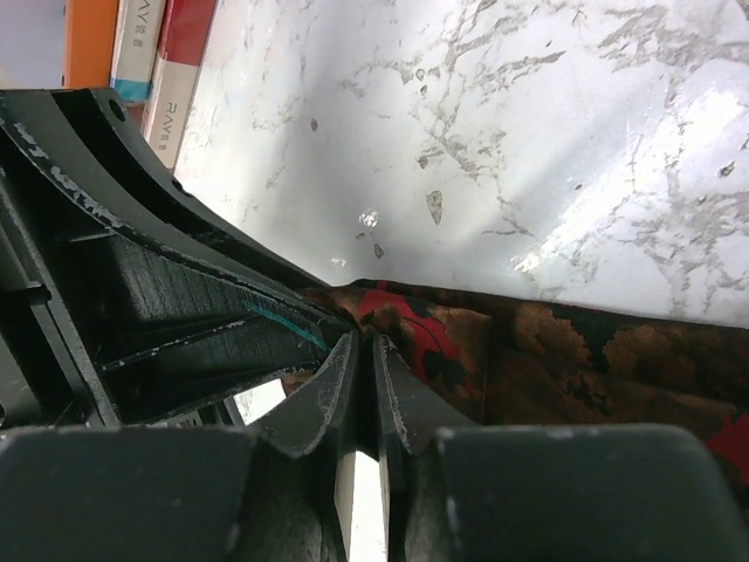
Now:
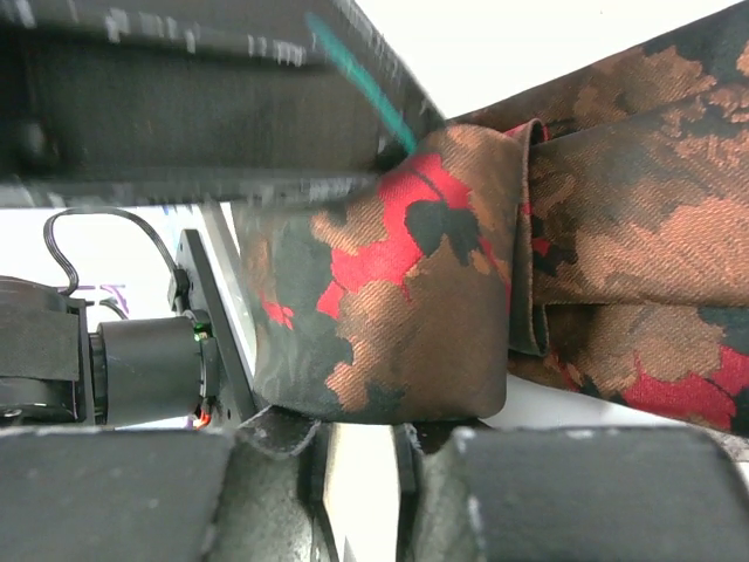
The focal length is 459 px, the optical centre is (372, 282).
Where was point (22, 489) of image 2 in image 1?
on the gripper
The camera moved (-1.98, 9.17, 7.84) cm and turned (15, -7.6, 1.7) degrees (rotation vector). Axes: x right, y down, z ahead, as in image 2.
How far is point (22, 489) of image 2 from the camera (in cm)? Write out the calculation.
In image 1: it moves with the camera, so can't triangulate
Depth by eye ≈ 3.2 cm
